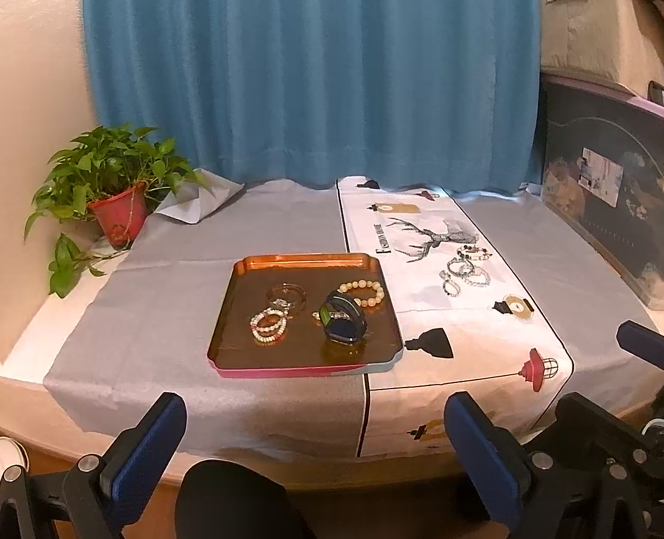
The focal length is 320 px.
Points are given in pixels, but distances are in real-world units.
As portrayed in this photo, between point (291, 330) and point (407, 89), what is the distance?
65.7 centimetres

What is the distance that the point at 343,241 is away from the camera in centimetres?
63.8

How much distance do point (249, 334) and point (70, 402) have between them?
32.9cm

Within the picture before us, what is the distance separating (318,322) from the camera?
44.4 cm

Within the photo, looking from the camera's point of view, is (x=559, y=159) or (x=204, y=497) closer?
(x=204, y=497)

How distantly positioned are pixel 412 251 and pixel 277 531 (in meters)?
0.518

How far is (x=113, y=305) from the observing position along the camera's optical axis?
0.481 m

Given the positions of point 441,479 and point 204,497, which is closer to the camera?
point 204,497

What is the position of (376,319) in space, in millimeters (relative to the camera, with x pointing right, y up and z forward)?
(64, -71, 448)

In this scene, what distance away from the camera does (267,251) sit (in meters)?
0.609

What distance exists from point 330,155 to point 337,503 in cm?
91.5

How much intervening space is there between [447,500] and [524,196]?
3.114 feet

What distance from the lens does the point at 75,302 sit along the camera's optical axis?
495 millimetres

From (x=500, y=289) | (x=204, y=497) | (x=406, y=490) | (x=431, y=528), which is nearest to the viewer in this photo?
(x=204, y=497)

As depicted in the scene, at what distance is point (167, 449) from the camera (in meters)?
0.082

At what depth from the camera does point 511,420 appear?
0.391 metres

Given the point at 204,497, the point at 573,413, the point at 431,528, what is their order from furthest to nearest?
the point at 431,528 > the point at 204,497 > the point at 573,413

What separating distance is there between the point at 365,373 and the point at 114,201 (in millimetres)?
628

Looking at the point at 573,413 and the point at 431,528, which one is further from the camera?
the point at 431,528

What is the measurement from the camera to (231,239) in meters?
0.655

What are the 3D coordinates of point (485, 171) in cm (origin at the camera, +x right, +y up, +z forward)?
(44.2, 29.1, 80.9)

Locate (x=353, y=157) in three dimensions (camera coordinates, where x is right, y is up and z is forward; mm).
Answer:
(65, 322, 871)

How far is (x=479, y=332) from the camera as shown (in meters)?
0.420
